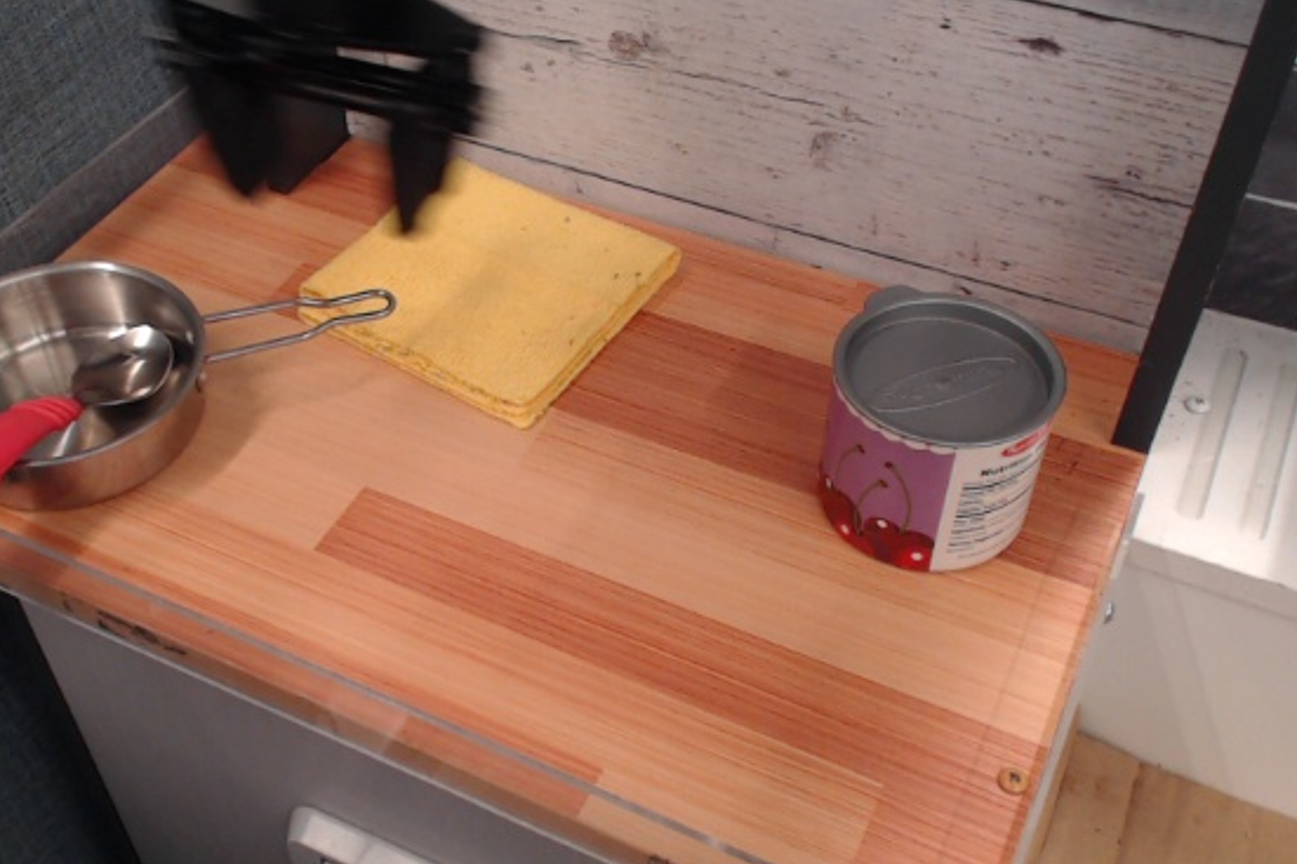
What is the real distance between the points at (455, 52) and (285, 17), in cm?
4.7
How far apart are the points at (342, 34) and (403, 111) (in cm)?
2.6
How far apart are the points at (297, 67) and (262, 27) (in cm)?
2.0
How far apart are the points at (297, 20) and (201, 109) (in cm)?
5.1
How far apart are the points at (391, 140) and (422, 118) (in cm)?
1.4
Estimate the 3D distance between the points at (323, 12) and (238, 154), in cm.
6.8
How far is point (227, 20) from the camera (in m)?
0.392
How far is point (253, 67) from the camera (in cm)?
41.0
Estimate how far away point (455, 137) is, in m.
0.424
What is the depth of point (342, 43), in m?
0.384
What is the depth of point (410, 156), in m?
0.402
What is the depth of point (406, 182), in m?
0.411
